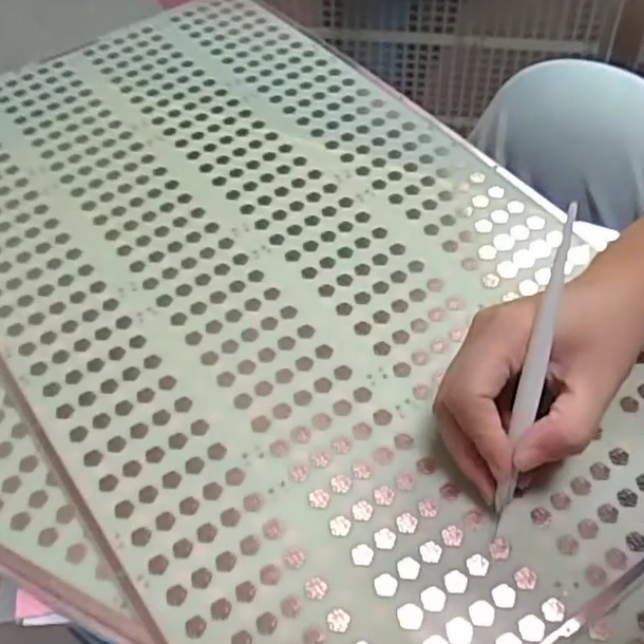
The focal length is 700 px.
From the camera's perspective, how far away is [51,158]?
20.20 inches

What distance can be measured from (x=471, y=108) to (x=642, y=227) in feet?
1.486

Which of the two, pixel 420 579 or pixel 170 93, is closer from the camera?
pixel 420 579

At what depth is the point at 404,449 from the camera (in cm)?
35.2

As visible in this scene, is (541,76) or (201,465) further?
(541,76)

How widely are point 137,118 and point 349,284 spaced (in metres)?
0.225

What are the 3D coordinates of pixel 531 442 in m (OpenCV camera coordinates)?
(0.092, 0.054, 0.303)

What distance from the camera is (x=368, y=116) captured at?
51.9 cm

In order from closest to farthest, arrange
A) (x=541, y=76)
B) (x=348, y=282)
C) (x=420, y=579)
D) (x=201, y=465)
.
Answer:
(x=420, y=579), (x=201, y=465), (x=348, y=282), (x=541, y=76)

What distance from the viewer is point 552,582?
30.6 centimetres

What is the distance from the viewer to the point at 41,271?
441 mm

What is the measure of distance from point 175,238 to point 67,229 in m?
0.073

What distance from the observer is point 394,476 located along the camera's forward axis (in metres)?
0.343

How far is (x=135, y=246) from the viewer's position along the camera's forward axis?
0.450 m

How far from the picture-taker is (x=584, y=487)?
33.5 cm

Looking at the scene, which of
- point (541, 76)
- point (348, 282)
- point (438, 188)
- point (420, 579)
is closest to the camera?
point (420, 579)

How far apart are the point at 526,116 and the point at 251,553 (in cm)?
36.3

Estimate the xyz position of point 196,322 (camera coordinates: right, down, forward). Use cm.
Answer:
(-7.2, 0.3, 40.8)

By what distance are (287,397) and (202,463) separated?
0.057 m

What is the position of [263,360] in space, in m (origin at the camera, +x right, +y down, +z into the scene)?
(-0.032, 0.023, 0.389)

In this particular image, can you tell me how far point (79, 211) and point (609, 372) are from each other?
0.342m

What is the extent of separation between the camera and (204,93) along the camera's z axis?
55.0 cm
